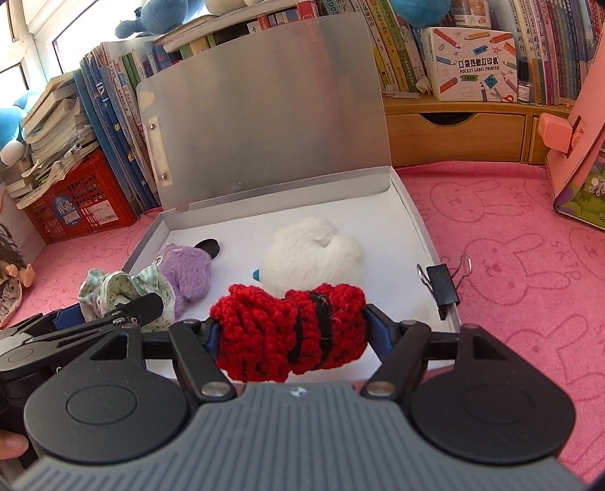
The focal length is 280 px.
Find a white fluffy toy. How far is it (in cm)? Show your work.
Position in the image: (314, 253)
Edge pixels: (261, 261), (363, 249)
Size in pixels = √((363 − 261)² + (261 − 249)²) = 103 px
Real size ≈ 8.1 cm
Depth = focal length × real size ÷ size in pixels = 280 × 8.1 ÷ 103 = 22.0 cm
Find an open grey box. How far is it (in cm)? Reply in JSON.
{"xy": [391, 233], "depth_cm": 25.5}
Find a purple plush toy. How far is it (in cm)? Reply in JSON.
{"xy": [187, 270], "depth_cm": 24.5}
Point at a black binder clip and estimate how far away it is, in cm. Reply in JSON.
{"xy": [442, 285], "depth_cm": 16.5}
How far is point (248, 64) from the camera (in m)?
0.280
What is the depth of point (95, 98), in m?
0.299
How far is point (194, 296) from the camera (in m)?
0.242
